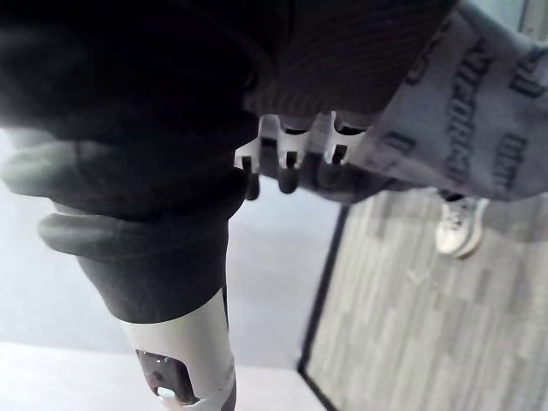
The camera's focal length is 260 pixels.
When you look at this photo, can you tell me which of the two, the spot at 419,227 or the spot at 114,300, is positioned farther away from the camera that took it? The spot at 419,227 is more distant.
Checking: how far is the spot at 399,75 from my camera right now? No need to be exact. Roughly 70 millimeters.
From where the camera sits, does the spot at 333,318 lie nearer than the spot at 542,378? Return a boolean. false
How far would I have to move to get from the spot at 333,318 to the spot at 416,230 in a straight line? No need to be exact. About 532 millimeters, straight-line.
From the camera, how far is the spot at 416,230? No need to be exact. Looks like 865 millimeters.
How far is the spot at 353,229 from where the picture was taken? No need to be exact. Close to 1164 millimeters.
